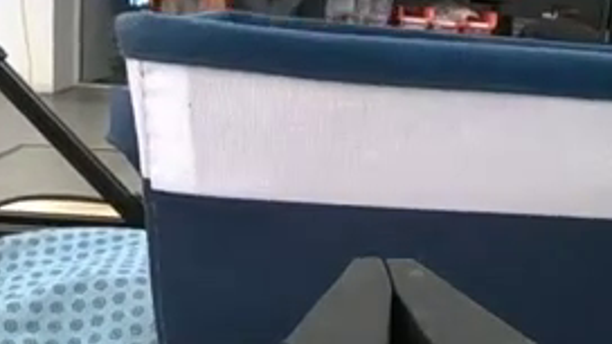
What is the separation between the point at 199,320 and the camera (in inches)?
6.77

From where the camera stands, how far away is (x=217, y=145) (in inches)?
6.29

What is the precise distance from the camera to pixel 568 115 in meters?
0.16

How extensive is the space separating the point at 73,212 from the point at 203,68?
70.5 centimetres

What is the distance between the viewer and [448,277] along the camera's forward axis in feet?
0.56

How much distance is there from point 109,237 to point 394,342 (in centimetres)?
58.1

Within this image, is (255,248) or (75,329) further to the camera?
(75,329)

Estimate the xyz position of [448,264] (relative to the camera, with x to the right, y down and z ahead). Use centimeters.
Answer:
(3.3, 2.1, 16.9)

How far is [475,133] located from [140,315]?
40.2cm

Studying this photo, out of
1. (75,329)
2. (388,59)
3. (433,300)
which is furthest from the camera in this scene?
(75,329)

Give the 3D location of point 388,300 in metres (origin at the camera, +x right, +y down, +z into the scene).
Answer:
(0.010, 0.016, 0.088)

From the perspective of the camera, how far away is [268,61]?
154mm

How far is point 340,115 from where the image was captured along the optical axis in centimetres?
15.7

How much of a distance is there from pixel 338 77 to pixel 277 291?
5.2 cm

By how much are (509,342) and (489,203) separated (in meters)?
0.09

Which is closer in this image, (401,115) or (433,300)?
(433,300)

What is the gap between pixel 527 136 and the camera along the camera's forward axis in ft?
0.52

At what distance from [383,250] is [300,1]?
1.213 ft

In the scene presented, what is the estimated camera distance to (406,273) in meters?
0.10

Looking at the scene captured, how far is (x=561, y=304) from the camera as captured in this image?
173mm

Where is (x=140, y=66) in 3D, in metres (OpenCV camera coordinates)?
(-0.036, -0.023, 0.159)

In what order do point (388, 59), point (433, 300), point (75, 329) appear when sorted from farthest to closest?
point (75, 329) > point (388, 59) > point (433, 300)
